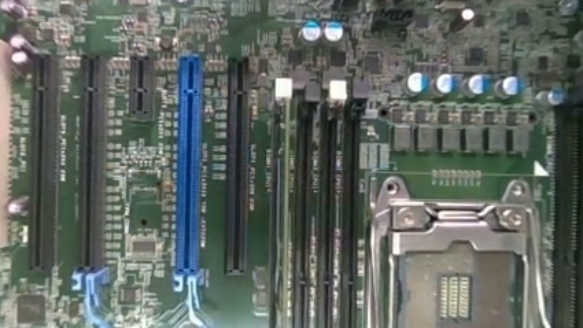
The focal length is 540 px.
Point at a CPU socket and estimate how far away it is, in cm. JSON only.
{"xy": [454, 291], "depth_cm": 23.7}
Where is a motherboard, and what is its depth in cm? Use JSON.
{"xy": [361, 164], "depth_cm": 23.9}
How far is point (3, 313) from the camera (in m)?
0.23
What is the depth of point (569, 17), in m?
0.24
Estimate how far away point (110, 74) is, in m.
0.23
